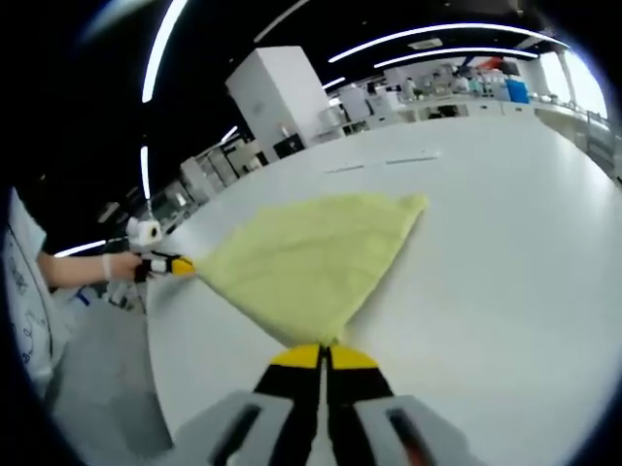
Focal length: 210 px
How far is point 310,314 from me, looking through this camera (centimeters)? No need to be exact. 15 cm
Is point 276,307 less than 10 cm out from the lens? No
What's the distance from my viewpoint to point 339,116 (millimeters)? 2291 mm
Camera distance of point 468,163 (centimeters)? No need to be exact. 26 cm
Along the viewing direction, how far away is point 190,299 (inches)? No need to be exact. 11 in
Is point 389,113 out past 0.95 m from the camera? Yes
